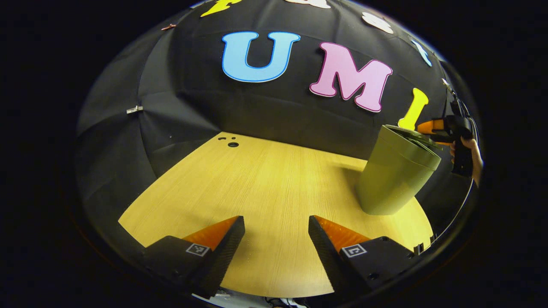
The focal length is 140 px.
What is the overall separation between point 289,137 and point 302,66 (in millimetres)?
399

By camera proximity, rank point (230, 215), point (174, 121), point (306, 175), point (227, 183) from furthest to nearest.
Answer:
point (174, 121) → point (306, 175) → point (227, 183) → point (230, 215)

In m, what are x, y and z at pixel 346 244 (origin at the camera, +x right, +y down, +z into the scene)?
(0.056, 0.080, 0.079)

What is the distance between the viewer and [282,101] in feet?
1.852

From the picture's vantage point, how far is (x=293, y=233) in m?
0.295

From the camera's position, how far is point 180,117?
603 millimetres

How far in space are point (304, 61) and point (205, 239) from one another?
65.3 cm

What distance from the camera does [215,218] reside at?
0.296 metres

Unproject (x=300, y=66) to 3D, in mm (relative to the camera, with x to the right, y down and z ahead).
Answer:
(95, -423, 450)

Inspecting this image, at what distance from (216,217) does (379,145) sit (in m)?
0.548

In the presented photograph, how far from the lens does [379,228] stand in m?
0.300

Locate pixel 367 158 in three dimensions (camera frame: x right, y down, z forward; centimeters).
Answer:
(52.6, 1.0, 68.1)

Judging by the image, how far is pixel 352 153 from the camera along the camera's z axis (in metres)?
0.668

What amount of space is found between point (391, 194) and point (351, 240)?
34.1 centimetres

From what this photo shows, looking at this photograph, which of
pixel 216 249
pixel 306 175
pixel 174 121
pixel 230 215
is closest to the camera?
pixel 216 249

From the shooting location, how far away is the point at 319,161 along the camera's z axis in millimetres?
644

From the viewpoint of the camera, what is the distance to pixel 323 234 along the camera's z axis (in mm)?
105

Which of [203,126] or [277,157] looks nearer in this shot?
[277,157]

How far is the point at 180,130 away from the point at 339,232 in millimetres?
850

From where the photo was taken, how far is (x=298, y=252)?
0.244 metres

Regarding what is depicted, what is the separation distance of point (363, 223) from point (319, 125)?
0.502m

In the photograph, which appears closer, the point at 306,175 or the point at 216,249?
the point at 216,249

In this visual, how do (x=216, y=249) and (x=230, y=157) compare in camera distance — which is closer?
(x=216, y=249)
